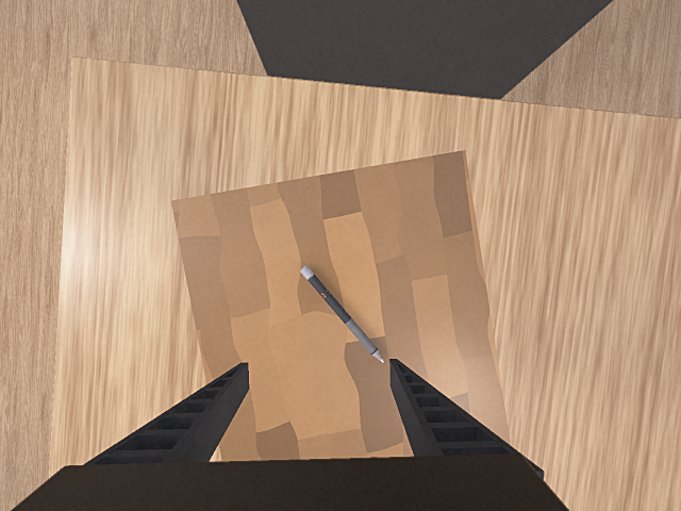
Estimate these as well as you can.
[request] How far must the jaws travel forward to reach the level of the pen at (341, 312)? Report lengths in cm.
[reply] ~9.8 cm.
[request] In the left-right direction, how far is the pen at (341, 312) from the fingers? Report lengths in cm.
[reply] 1.2 cm to the right.
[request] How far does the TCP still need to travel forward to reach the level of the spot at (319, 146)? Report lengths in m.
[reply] ~0.108 m.
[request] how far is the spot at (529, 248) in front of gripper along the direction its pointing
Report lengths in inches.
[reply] ~4.2 in.
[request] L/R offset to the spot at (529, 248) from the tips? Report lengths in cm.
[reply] 17.0 cm to the right.
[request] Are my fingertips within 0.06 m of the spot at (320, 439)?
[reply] No.
